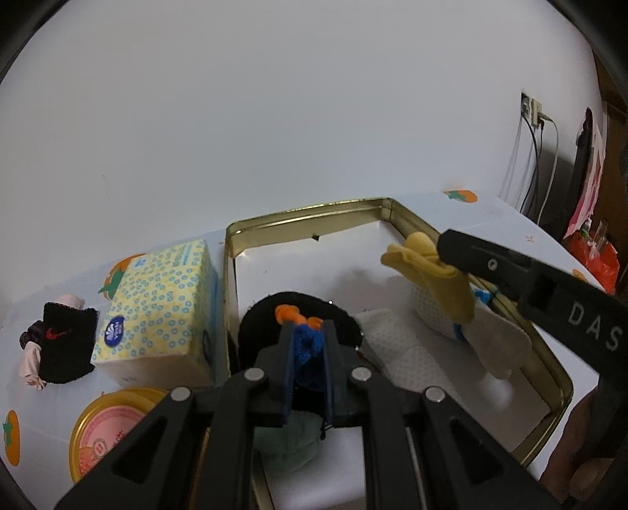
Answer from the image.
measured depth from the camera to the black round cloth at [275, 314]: 140 millimeters
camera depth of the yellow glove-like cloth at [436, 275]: 121 millimeters
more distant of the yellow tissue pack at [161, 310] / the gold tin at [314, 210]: The gold tin
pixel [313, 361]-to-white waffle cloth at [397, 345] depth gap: 38 millimeters
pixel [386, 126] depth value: 308 millimeters
